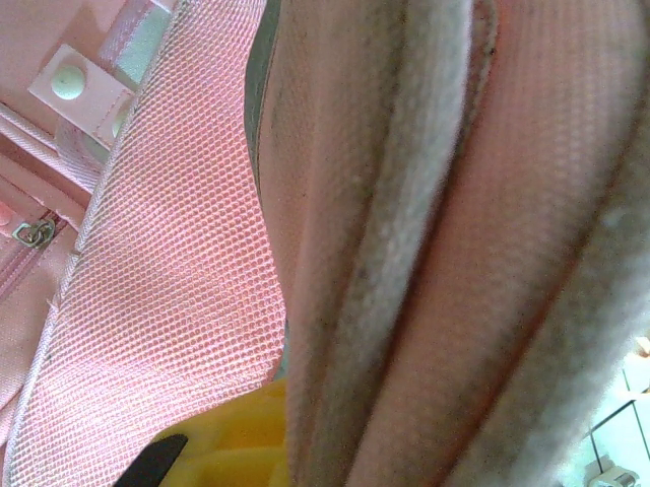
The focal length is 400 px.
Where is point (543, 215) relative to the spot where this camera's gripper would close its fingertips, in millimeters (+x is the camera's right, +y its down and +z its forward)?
(24, -38, -49)

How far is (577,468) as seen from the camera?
40.7 cm

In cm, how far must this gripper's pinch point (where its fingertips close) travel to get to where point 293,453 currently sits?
3.6

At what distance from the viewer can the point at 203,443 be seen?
6.2 cm

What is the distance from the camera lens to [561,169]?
0.147 ft

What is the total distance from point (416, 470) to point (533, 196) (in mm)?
35

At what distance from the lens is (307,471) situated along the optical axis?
2.19 inches

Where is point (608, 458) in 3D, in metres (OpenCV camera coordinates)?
(0.311, 0.231, 0.433)

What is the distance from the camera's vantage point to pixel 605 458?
0.431 meters

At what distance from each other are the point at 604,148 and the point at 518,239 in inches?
0.54

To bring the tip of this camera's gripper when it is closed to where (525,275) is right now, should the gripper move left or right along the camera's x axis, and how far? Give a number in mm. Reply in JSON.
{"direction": "right", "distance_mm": 22}

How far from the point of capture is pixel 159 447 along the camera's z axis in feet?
0.198

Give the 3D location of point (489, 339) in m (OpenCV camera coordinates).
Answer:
(0.020, 0.011, 0.047)

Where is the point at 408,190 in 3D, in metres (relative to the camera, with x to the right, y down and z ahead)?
(0.011, -0.007, 0.050)

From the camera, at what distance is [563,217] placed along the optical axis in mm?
45

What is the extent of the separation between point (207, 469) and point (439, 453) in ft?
0.104

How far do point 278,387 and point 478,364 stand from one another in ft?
0.148

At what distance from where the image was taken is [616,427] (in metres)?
0.453

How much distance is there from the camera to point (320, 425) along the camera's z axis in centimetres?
5.5

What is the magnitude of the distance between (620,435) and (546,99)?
1.847 ft
